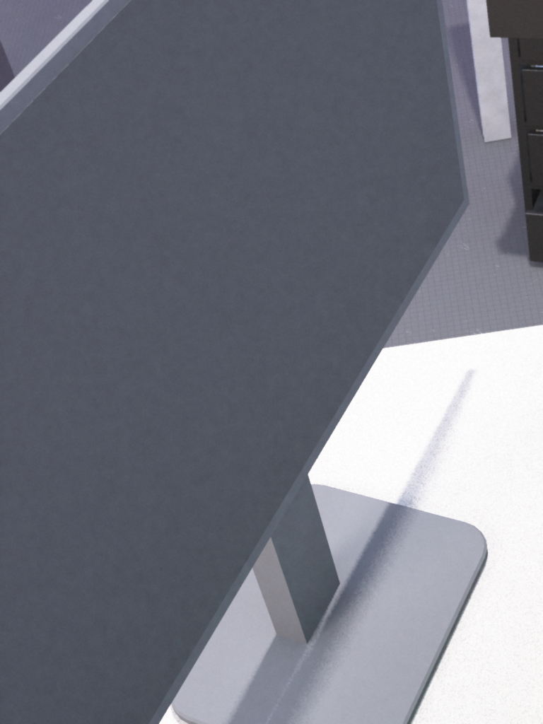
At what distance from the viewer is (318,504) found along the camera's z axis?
102.6cm

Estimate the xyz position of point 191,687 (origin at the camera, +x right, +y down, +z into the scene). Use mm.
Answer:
(-56, 229, 932)

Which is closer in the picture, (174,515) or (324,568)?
(174,515)

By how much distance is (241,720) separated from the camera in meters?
0.904

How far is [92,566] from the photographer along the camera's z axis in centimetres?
66.0

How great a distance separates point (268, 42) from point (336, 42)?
8.1cm

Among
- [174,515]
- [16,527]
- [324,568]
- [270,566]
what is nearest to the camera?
[16,527]

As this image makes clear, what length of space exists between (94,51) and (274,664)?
49.9 centimetres

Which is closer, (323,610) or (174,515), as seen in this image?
(174,515)

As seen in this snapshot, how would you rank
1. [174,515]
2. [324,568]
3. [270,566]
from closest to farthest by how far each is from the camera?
[174,515]
[270,566]
[324,568]

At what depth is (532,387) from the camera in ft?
3.543

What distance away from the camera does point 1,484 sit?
58.4cm

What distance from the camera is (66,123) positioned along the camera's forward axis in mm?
576

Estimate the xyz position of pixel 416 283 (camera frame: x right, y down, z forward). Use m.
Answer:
(0.105, -0.057, 0.961)

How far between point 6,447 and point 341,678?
0.409 metres

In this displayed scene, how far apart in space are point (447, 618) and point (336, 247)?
281 millimetres

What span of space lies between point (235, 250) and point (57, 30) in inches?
122.19

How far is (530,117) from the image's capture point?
2.381 m

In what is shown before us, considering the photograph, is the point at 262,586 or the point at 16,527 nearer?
the point at 16,527

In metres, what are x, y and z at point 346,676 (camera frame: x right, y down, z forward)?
(0.052, 0.216, 0.912)

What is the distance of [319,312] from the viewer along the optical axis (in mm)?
829

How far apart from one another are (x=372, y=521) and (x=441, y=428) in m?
0.112

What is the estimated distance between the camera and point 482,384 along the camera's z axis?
1.094 meters
